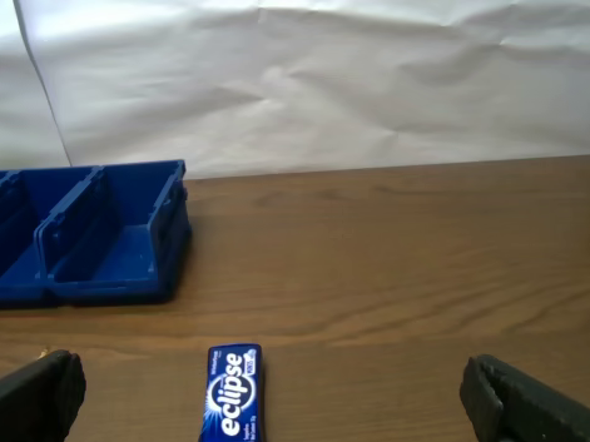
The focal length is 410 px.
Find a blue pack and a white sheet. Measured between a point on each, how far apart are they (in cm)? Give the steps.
Blue pack: at (231, 395), depth ≈ 25.9 cm
White sheet: at (353, 88), depth ≈ 55.9 cm
Difference in the image plane ≈ 32.7 cm
Depth difference = 55.9 − 25.9 = 30.0 cm
Total distance = √(difference in the image plane² + depth difference²) = √(32.7² + 30.0²) = 44.4 cm
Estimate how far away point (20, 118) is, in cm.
56.0
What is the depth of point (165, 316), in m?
0.362
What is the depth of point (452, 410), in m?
0.268
